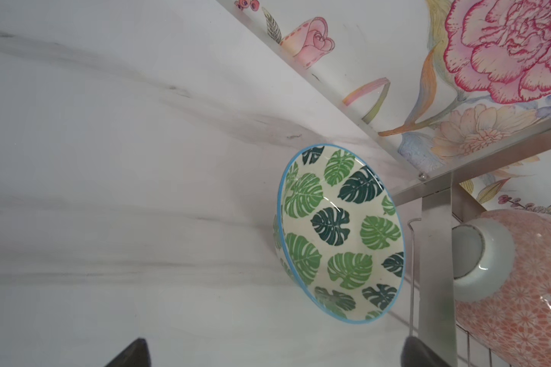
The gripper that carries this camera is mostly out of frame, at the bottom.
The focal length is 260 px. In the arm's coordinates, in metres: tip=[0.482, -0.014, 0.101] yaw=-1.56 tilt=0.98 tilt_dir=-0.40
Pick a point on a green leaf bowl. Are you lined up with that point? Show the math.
Green leaf bowl: pixel (342, 238)
Going straight down, the gripper lands at: (207, 341)
Gap right in the picture ≈ 0.113 m
Gap up in the picture ≈ 0.077 m
Picture right, in the arm's axes = (cos(yaw), sin(yaw)) = (cos(-1.56), sin(-1.56)) = (0.011, -1.000)
Picture up, in the arm's axes = (-sin(yaw), cos(yaw)) = (1.000, 0.011)
Move = gap right × picture right + gap up × picture up = 0.113 × (0.011, -1.000) + 0.077 × (1.000, 0.011) = (0.078, -0.112) m
Goal = tip + move = (0.482, -0.014) + (0.078, -0.112) = (0.560, -0.126) m
Length of the move = √(0.078² + (-0.112)²) = 0.136 m
Lined up (within 0.02 m)? 0.136 ≥ 0.02, so no
